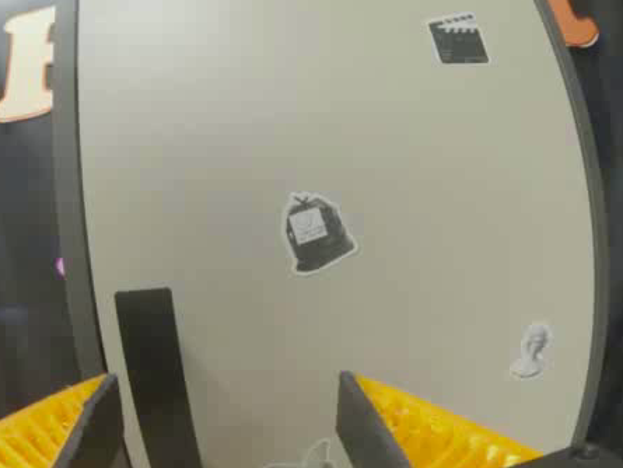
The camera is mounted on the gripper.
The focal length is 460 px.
Operator: Looking at this photo, what's the depth of the clapperboard seen at (x=458, y=38) (cm)? A rough figure will do. Number only.
Robot: 25
Operator: Depth of the dark vertical handle seen at (x=158, y=386) from the viewer (cm)? A rough figure will do. Number only.
Robot: 21
Operator: distance camera the shoe cabinet door seen at (x=335, y=138)
In cm, please. A rough figure will do. Number only.
Robot: 24
Operator: Estimate how far from the lens the surface at (x=405, y=405) is. In cm, please. A rough figure will do. Number only.
Robot: 13
Operator: Please tell me the depth of the surface at (x=304, y=418) as seen from the camera. In cm, please. A rough figure will do. Number only.
Robot: 23
Operator: Say how far the dark vertical handle seen at (x=158, y=386) is from the shoe cabinet door seen at (x=335, y=138). In cm, please. A rough figure will do. Number only.
Robot: 17
